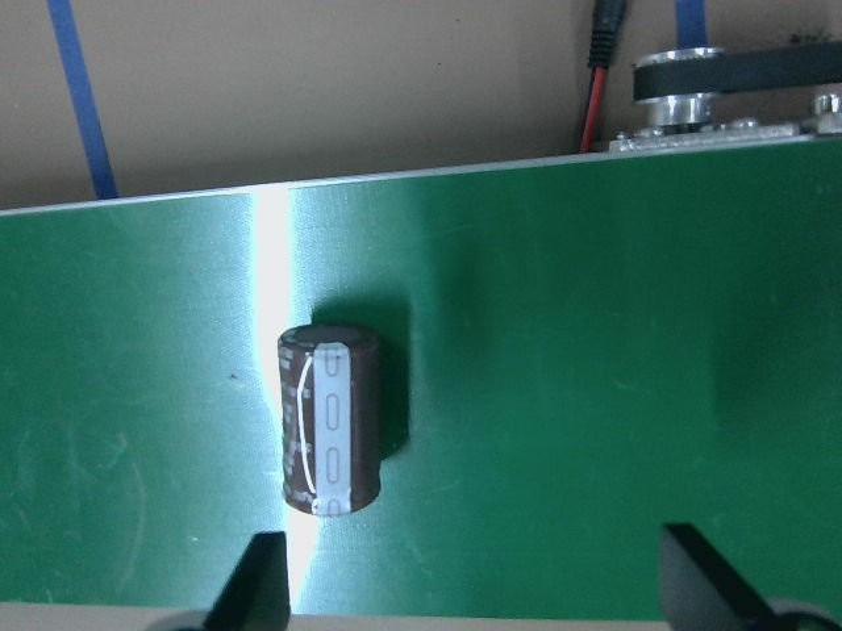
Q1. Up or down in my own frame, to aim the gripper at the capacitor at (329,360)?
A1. up

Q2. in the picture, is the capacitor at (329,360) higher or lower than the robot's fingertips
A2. higher

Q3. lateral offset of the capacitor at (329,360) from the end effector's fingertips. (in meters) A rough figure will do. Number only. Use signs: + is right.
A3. -0.04

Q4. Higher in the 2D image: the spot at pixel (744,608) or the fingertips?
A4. the fingertips

